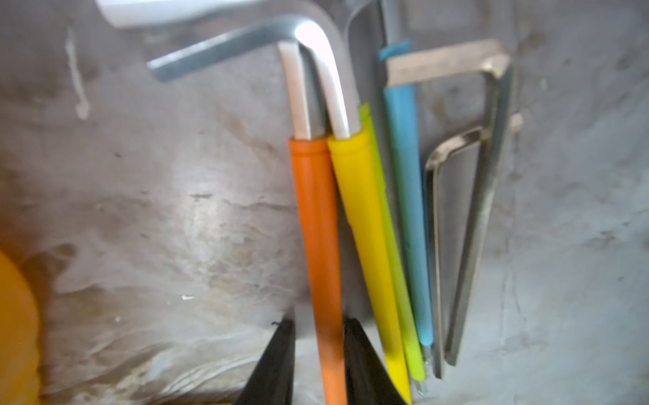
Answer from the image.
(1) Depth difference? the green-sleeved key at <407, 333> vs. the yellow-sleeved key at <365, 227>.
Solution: 2.9cm
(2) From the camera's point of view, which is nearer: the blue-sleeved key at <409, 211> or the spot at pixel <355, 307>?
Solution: The blue-sleeved key at <409, 211>
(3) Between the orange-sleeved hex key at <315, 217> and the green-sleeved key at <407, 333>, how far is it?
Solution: 6.6cm
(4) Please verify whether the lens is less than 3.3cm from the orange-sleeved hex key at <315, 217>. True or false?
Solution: False
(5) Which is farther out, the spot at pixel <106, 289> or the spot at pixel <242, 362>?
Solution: The spot at pixel <242, 362>
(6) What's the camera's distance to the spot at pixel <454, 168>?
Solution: 7.2cm
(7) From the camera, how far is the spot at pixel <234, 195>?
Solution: 6.8cm
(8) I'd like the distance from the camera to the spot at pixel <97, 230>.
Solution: 6.8cm
